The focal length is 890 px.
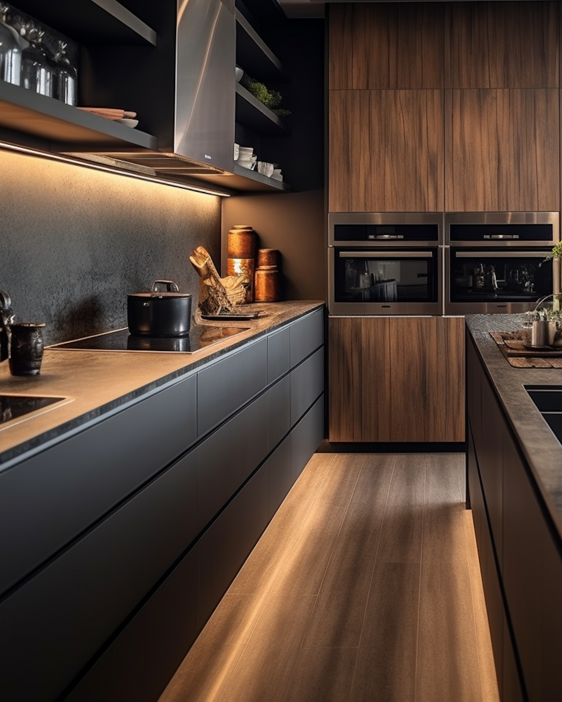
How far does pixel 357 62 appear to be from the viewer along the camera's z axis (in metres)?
5.46

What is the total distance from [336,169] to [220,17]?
174cm

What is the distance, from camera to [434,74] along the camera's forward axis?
17.9ft

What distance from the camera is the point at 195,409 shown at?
2689mm

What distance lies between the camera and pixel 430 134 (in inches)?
215

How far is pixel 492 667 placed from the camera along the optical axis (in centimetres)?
264

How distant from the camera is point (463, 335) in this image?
5.49 m

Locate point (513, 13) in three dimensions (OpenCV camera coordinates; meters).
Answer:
(1.42, -2.06, 5.39)

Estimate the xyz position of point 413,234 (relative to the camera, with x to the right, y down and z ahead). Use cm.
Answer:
(84, -74, 557)

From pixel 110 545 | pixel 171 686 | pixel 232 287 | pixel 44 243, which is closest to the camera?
pixel 110 545

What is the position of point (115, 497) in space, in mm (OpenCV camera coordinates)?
(-373, 331, 2010)

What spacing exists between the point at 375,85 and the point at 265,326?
91.3 inches

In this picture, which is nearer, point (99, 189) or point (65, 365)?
point (65, 365)

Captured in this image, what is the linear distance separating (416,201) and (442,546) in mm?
2491

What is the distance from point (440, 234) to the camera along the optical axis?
5.53m

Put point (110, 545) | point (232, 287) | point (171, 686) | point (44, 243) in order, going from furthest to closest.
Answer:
point (232, 287), point (44, 243), point (171, 686), point (110, 545)

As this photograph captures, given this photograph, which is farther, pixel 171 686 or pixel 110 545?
pixel 171 686

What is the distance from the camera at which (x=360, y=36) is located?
215 inches

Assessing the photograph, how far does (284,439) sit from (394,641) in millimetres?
1612

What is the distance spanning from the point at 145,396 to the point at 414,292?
3594 mm

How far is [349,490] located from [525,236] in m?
2.04

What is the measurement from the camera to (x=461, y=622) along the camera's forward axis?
2963 mm

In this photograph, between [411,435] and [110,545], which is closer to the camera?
[110,545]
